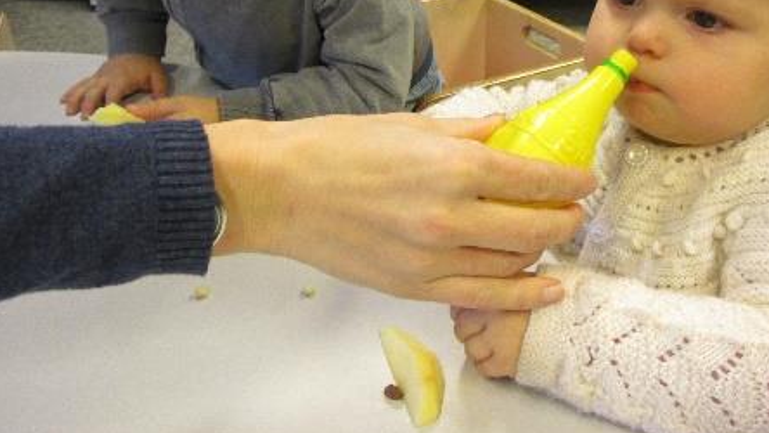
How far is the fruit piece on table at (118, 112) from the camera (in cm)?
65.1
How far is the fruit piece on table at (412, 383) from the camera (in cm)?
43.5
